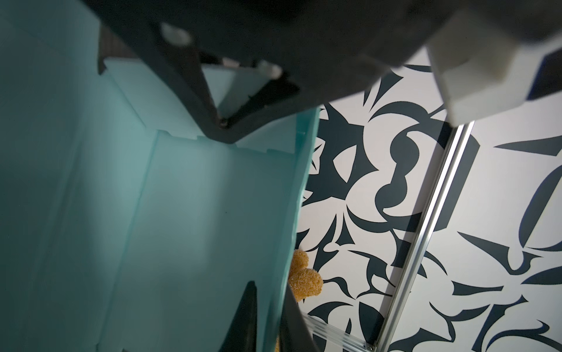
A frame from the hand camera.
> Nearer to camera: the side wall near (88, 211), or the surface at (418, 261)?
The side wall near (88, 211), by the look of it.
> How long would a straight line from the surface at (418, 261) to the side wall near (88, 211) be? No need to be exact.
Around 81 cm.
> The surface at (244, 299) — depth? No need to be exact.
The camera is 8 cm from the surface at (244, 299).
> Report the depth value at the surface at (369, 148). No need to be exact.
Somewhere near 63 cm.
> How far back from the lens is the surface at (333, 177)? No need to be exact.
The depth is 68 cm.
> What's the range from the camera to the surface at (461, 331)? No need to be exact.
I'd estimate 64 cm.
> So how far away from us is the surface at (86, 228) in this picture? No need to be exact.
Close to 12 cm.
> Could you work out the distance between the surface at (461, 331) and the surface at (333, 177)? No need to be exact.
Looks like 62 cm.
